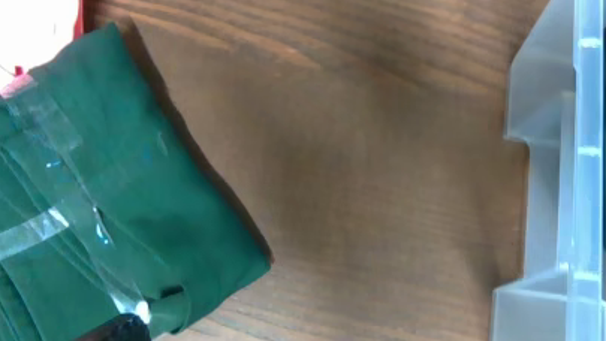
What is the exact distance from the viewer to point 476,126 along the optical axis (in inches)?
12.81

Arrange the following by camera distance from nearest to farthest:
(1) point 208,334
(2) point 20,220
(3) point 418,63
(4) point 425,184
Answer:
(2) point 20,220 < (1) point 208,334 < (4) point 425,184 < (3) point 418,63

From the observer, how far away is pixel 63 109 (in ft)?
0.910

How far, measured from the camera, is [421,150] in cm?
32.1

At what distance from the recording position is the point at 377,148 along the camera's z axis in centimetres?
32.2

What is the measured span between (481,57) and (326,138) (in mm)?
129

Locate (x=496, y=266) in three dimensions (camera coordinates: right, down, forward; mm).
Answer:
(125, 63, 302)

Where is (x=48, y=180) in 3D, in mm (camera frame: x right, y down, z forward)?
(-127, 5, 266)

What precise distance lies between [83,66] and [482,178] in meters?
0.253

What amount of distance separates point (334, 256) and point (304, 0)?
0.182 meters

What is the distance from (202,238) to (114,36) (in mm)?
134

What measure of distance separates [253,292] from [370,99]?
146 millimetres

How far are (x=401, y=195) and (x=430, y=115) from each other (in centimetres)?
6.0

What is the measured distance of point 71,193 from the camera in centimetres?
26.7

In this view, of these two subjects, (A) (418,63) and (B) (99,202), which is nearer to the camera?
(B) (99,202)

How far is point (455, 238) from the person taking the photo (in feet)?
1.005

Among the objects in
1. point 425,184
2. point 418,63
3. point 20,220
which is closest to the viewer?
point 20,220

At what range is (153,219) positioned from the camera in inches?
10.69

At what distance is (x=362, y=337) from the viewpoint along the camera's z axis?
293 millimetres

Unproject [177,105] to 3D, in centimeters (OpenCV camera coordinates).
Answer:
(-8.0, -4.2, 32.9)

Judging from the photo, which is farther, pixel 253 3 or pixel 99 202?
pixel 253 3

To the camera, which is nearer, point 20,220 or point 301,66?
point 20,220

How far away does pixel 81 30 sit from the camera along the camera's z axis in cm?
31.0
